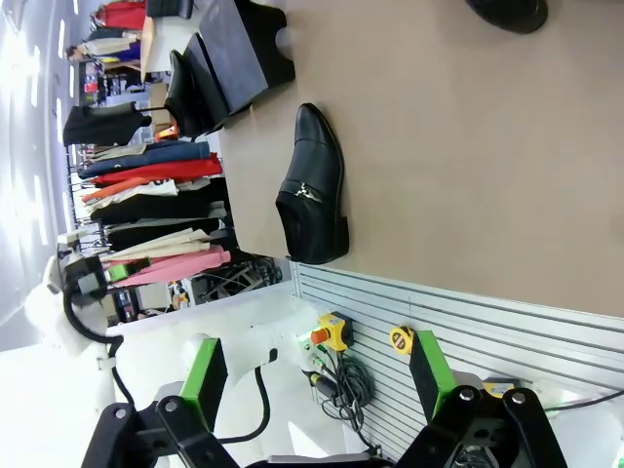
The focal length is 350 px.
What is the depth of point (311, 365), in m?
1.014
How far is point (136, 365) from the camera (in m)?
1.610
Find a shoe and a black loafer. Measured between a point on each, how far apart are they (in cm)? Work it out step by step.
Shoe: at (523, 17), depth ~ 22.7 cm
Black loafer: at (310, 192), depth ~ 55.1 cm
Offset in the image plane ~ 22.5 cm
Depth offset = 55.1 - 22.7 = 32.4 cm
Total distance = sqrt(offset in the image plane**2 + depth offset**2) = sqrt(22.5**2 + 32.4**2) = 39.4 cm
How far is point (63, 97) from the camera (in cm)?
584.4
